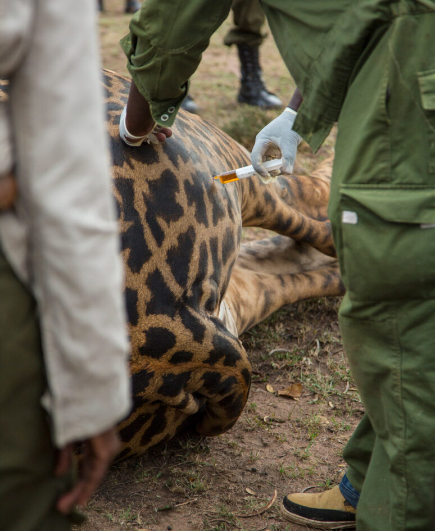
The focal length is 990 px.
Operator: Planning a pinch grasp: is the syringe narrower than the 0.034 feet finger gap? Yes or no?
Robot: No.
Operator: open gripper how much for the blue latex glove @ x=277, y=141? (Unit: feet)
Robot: It measures about 0.3 feet.
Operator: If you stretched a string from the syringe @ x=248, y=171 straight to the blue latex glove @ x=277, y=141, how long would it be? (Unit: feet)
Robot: Roughly 0.4 feet in a straight line.
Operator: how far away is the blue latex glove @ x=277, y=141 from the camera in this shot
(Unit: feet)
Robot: Its depth is about 6.9 feet.
